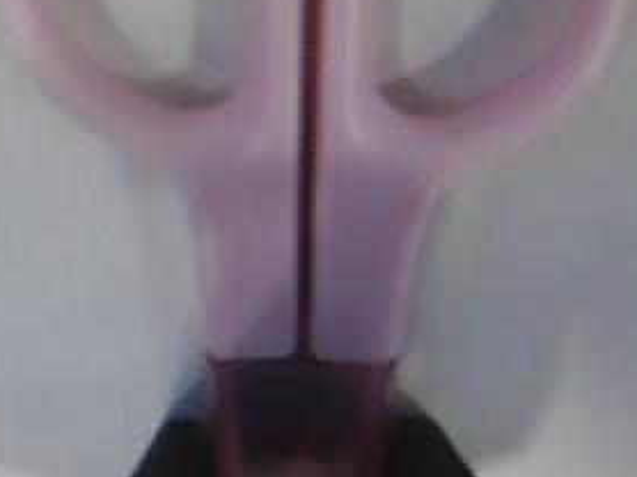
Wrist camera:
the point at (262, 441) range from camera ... 11.0 centimeters
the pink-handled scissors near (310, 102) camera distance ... 10.0 centimeters
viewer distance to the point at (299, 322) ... 10.6 centimeters
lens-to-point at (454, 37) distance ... 9.8 centimeters
